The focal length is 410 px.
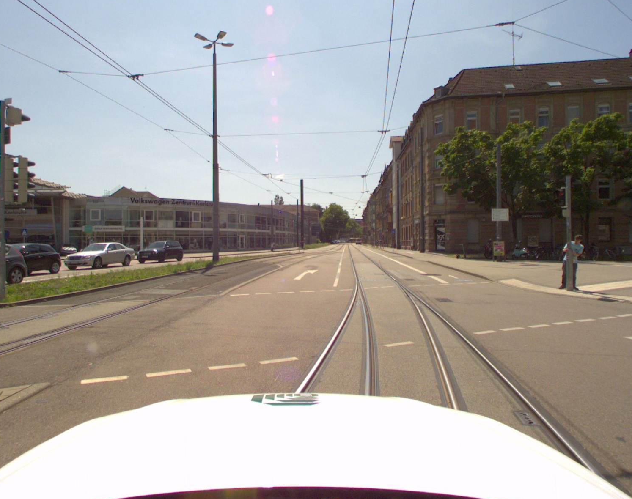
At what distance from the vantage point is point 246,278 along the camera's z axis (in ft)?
53.3

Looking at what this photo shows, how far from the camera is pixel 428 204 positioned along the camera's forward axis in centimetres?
4372

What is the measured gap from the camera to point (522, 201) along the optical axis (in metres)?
33.8

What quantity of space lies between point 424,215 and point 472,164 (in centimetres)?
1220

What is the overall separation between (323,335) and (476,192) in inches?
1242

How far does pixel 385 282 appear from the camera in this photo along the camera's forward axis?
15.7 m

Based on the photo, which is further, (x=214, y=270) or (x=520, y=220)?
(x=520, y=220)

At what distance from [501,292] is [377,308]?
5.81 m

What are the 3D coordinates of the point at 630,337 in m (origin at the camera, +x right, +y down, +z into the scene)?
(4.98, 1.38, 7.13)

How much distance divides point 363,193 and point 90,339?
30.5 meters

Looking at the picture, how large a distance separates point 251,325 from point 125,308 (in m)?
3.49

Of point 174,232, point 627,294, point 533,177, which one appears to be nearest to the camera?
point 627,294

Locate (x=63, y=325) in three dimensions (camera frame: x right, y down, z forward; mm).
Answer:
(-4637, 1365, 7122)

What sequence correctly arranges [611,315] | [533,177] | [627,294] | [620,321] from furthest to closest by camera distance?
[533,177]
[627,294]
[611,315]
[620,321]

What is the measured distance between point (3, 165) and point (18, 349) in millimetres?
5659

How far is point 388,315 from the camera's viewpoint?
870 cm

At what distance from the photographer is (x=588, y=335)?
7.18 metres

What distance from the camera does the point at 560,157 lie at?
1389 inches

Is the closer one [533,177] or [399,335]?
[399,335]

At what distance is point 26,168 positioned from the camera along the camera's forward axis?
9282 mm

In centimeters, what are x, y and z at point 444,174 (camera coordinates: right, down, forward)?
(1085, -641, 3641)

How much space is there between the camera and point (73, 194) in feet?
149

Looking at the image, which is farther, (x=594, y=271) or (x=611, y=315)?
(x=594, y=271)
